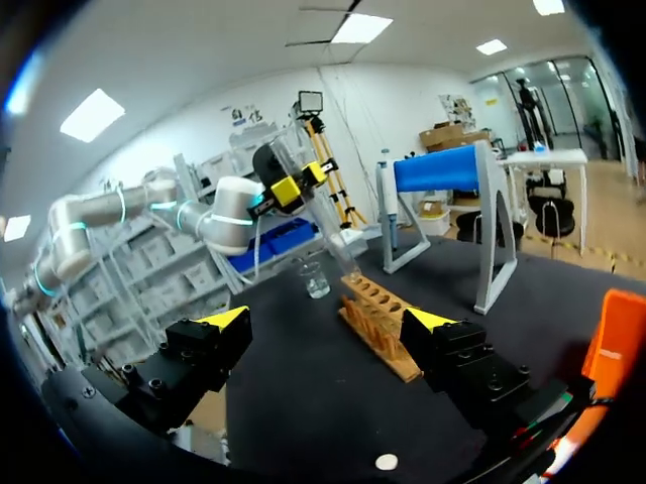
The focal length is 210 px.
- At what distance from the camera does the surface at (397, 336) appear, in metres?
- 0.321 metres from the camera.
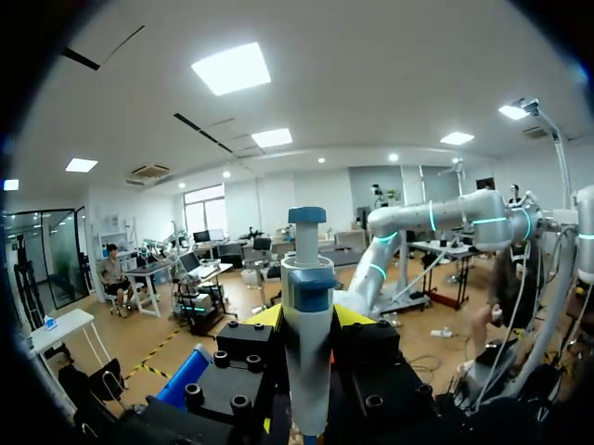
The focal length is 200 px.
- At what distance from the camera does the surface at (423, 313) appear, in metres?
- 1.921 metres from the camera.
